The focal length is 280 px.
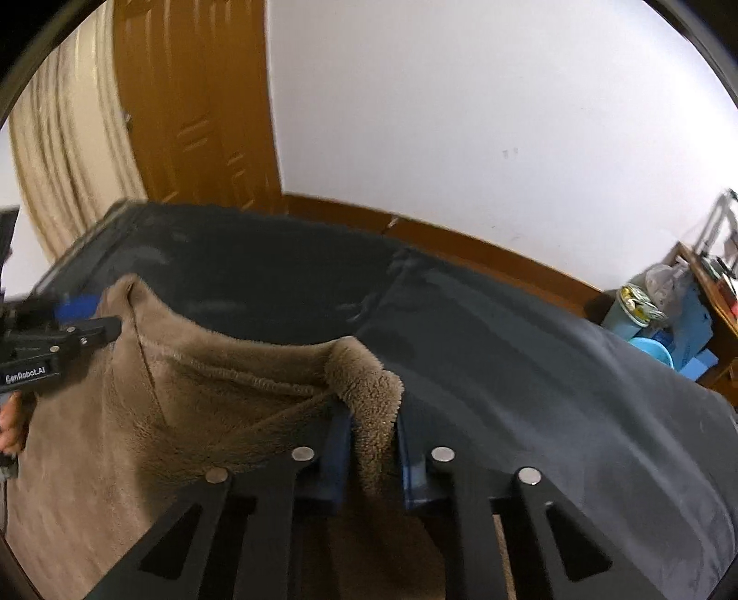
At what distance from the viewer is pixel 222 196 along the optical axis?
115.1 centimetres

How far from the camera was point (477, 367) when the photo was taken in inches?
5.67

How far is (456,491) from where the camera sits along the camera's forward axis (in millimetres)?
60

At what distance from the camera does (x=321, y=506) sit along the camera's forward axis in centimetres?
6.2

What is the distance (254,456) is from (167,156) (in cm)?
128.2

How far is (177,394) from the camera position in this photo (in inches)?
4.80

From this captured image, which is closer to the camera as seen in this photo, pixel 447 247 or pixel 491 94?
pixel 491 94

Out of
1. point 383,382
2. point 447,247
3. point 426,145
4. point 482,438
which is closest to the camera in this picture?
point 383,382

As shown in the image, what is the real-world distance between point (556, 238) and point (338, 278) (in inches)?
49.79

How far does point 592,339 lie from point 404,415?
6.31 inches

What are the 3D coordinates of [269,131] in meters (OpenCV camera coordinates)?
(-0.547, -1.008, 1.191)

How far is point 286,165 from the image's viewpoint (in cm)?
135.9

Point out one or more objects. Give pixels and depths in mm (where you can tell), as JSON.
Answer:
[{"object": "light blue bin", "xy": [624, 316]}, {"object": "pale curtain", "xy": [68, 138]}, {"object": "wooden door", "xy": [194, 115], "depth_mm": 792}, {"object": "blue basin", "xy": [652, 348]}, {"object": "dark sheet", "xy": [507, 369], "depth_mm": 142}]

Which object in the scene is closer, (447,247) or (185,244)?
(185,244)

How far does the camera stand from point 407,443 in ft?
0.257

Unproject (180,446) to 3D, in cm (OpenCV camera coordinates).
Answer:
(-9.2, 5.9, 10.5)

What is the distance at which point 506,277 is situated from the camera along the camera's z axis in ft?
4.292

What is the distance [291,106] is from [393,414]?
1.551 meters
